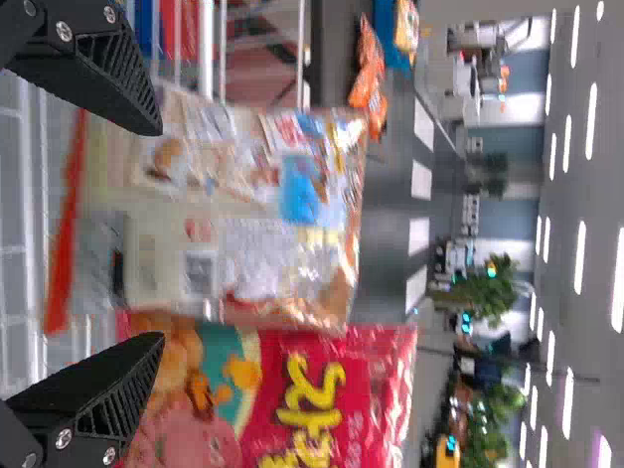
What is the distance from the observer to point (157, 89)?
23.0cm

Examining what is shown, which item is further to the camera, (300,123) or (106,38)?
(300,123)

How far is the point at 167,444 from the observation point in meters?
0.264

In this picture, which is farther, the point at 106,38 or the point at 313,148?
the point at 313,148

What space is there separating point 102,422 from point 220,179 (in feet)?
0.473

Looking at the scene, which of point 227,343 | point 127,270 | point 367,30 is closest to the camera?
point 127,270

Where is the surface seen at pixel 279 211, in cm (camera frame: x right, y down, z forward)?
(-2.0, -1.4, 24.3)

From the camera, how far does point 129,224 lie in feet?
0.725

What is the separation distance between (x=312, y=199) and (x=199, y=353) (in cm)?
13.4

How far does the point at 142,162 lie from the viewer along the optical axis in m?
0.222

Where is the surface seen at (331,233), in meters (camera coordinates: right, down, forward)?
(0.013, -0.001, 0.261)

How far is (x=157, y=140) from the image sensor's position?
224 millimetres

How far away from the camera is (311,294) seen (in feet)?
0.890

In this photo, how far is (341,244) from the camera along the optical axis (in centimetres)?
26.8

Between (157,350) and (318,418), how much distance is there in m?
0.153

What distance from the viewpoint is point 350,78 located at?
1.164 m

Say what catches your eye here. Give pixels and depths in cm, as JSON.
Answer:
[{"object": "gold bag", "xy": [245, 209], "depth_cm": 23.5}]

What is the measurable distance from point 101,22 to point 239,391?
9.06 inches
